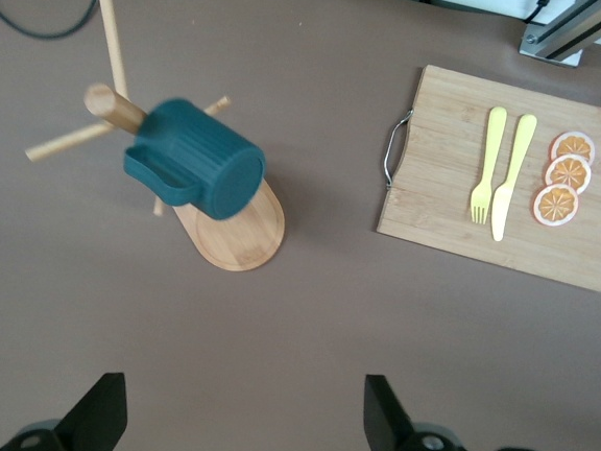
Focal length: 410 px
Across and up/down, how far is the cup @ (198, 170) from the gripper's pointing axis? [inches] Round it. Left: 2 inches, up: 4 inches.
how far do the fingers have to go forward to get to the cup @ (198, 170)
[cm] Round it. Approx. 18 centimeters.
